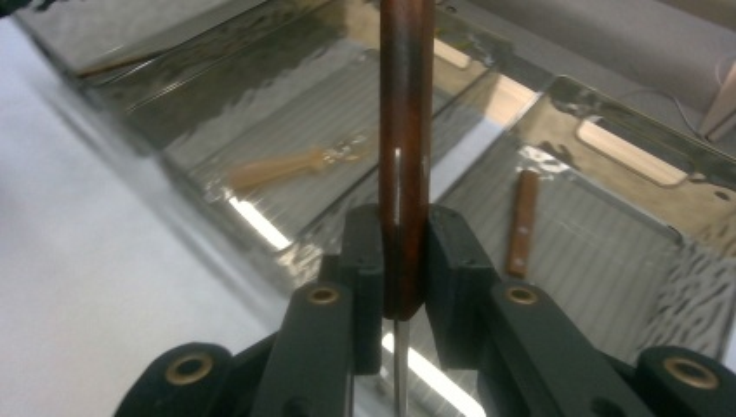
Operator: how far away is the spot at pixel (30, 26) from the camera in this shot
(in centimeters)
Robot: 30.9 cm
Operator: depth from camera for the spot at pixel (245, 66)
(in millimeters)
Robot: 336 mm
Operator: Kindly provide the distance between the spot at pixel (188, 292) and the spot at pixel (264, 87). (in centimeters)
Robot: 20.2 cm
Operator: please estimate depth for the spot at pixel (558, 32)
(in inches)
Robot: 60.5 in
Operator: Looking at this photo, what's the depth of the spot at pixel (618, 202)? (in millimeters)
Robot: 318 mm
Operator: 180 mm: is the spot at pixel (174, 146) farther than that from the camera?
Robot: Yes
